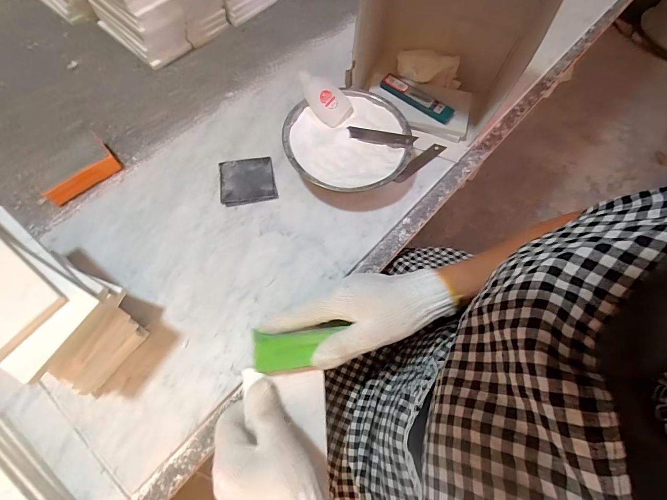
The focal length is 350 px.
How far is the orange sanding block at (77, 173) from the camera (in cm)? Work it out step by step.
Opposite edges: (43, 196), (108, 147)
Actual size ≈ 11.1 cm
Size in pixels = √((108 - 43)² + (196 - 147)²) = 81 px
Distance = focal length × actual size / size in pixels = 350 × 11.1 / 81 = 48.0 cm
